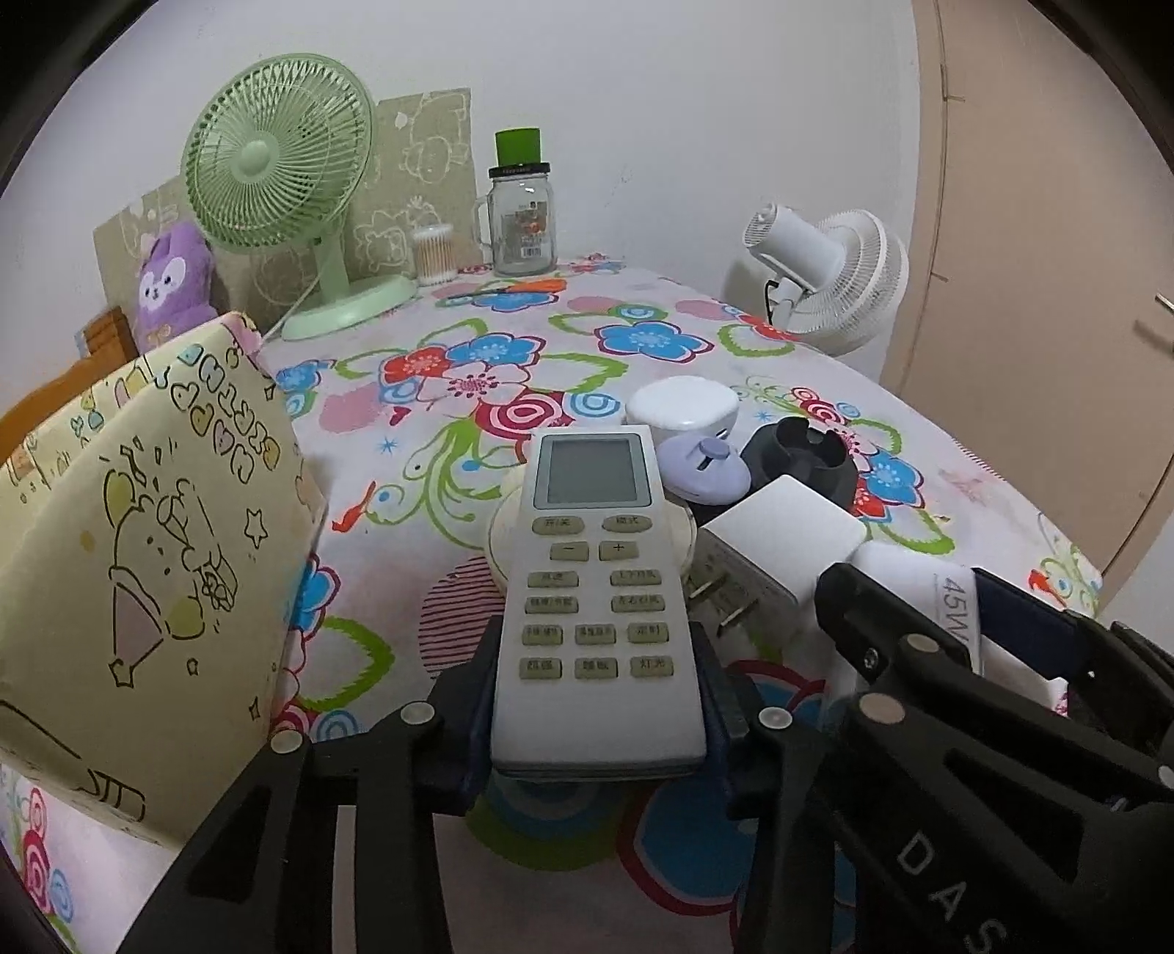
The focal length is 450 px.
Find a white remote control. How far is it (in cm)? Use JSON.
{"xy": [591, 588], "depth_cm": 11.0}
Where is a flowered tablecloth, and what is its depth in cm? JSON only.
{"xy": [456, 381], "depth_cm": 26.5}
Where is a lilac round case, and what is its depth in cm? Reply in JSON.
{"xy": [701, 470], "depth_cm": 16.4}
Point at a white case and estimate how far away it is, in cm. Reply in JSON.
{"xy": [683, 403], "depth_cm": 19.9}
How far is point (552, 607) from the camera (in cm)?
10.6
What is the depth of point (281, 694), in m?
0.11
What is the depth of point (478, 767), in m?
0.07
